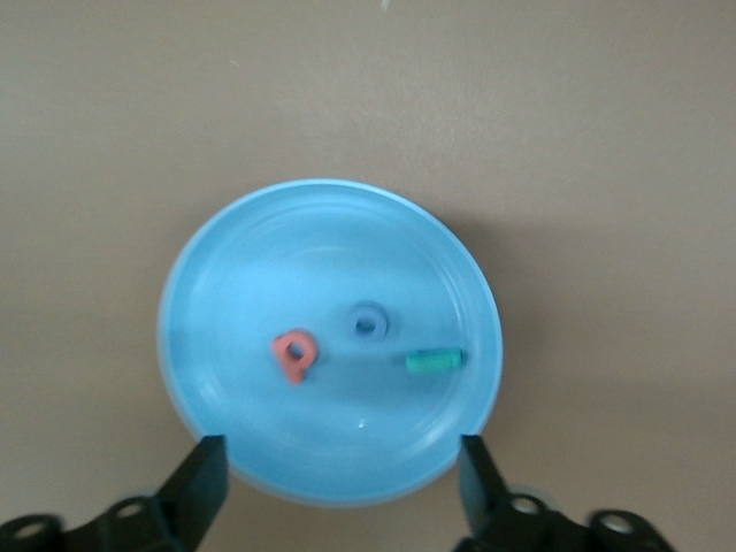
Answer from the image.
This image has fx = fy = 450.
in-plane offset from the tool axis to the blue plate seen at (300, 252) - 3 cm to the left, 7 cm up
remaining fingertip advance to the blue plate seen at (300, 252) - 10 cm
